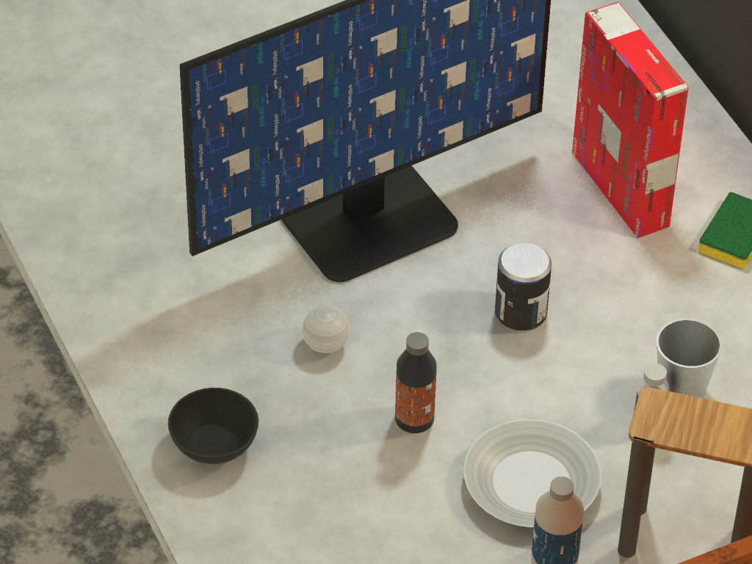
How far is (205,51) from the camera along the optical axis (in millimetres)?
4195

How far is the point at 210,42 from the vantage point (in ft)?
13.809

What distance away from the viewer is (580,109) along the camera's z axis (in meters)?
3.975

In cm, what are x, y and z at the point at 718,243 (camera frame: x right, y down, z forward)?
(49.2, -5.5, 390.0)

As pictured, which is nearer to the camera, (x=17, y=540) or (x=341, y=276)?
(x=341, y=276)

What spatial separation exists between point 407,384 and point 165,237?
1.661ft

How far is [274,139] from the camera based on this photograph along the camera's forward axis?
3711mm

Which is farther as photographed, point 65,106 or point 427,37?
point 65,106

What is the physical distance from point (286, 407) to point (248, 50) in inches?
19.75

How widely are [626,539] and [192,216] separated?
744 millimetres

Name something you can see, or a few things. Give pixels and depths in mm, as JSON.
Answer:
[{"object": "cup", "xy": [688, 355], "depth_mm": 3735}, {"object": "bottle", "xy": [416, 385], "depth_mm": 3615}]

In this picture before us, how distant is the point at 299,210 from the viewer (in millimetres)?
3842

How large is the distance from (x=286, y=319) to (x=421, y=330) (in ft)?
0.626

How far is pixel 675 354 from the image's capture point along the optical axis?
373.3 cm

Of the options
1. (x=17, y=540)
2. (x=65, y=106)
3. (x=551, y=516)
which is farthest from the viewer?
(x=17, y=540)

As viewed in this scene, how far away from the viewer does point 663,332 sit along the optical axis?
3.688 meters

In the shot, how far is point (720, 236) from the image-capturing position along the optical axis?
391.0 cm

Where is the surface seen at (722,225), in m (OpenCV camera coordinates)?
(0.501, -0.082, 3.925)
